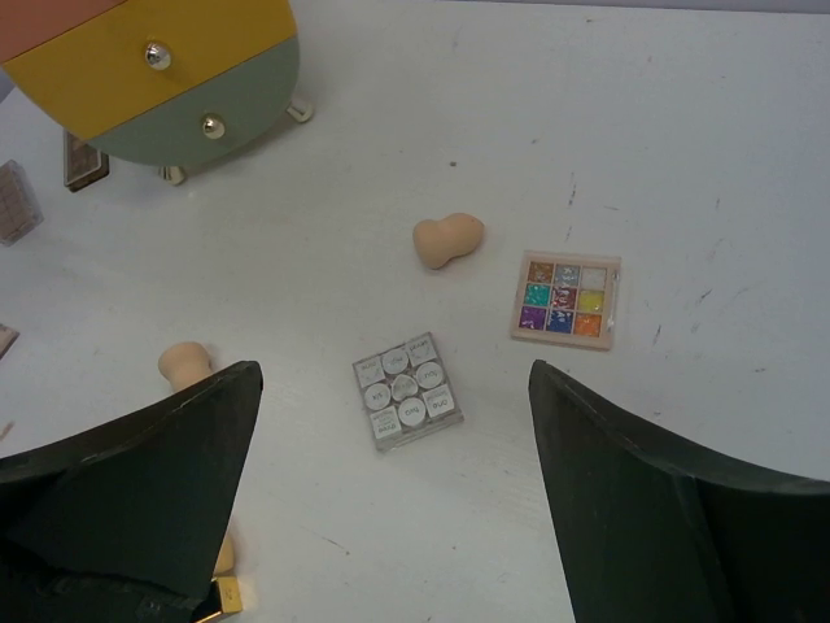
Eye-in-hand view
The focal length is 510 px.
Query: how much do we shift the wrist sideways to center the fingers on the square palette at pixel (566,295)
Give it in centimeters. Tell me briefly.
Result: 11.6 centimeters right, more or less.
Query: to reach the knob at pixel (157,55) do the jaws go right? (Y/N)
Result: N
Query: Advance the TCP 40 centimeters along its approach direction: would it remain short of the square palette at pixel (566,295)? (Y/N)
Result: N
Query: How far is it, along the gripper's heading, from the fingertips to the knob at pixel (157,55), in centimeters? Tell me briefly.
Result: 33.9 centimeters forward.
